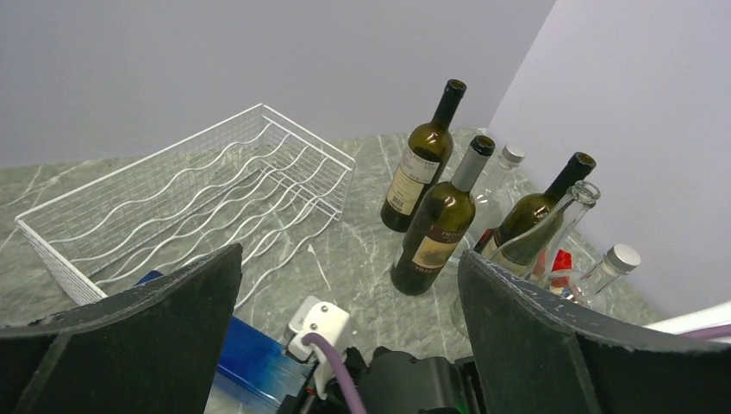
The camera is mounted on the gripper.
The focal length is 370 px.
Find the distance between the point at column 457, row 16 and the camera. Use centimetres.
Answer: I'd say 76.6 cm.
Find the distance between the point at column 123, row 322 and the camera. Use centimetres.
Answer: I'd say 7.3 cm.
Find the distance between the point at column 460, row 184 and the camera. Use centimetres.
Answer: I'd say 47.3 cm.
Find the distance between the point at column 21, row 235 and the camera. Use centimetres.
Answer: I'd say 53.3 cm.
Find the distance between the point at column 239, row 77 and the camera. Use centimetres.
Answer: I'd say 67.1 cm.
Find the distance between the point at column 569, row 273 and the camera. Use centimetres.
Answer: I'd say 50.9 cm.
